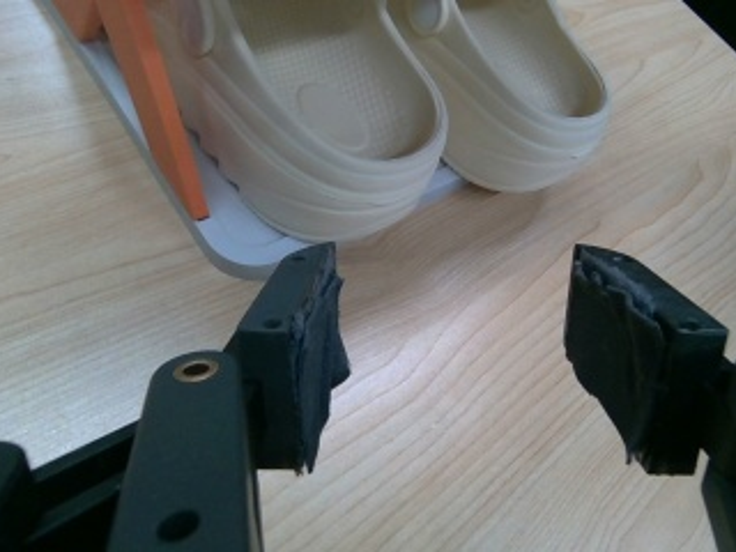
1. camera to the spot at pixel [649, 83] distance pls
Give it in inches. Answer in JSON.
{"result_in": 15.3}
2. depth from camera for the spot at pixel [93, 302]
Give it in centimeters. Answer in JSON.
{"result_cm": 19.5}
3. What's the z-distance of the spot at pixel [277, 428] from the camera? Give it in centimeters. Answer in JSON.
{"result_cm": 8.0}
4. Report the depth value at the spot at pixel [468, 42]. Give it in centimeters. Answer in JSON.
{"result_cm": 22.4}
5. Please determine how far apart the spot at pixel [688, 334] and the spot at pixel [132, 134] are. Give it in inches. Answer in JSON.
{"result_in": 9.1}
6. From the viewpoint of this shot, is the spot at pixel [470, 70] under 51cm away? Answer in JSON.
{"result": true}
